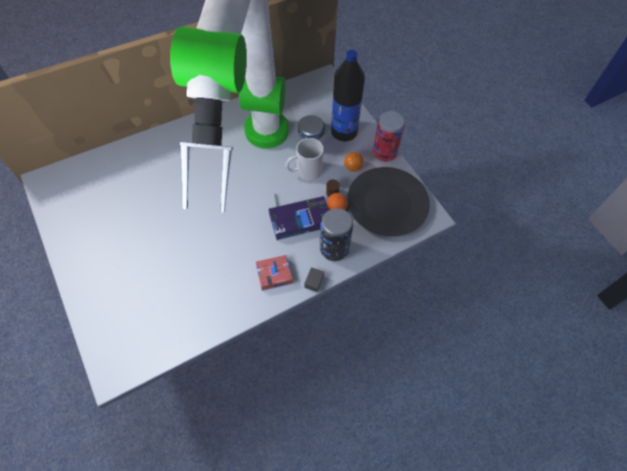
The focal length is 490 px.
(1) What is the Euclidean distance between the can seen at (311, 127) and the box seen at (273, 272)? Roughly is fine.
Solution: 0.5 m
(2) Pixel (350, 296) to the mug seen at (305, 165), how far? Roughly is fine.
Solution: 0.9 m
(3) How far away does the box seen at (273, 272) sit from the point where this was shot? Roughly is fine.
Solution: 1.3 m
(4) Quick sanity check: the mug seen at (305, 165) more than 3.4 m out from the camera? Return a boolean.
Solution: false
